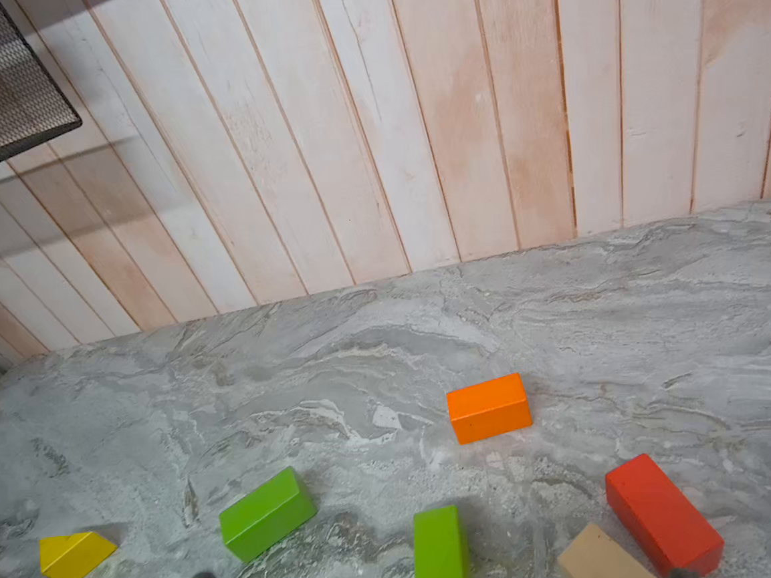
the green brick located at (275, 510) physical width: 0.040 m.
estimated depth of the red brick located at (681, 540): 0.234 m.
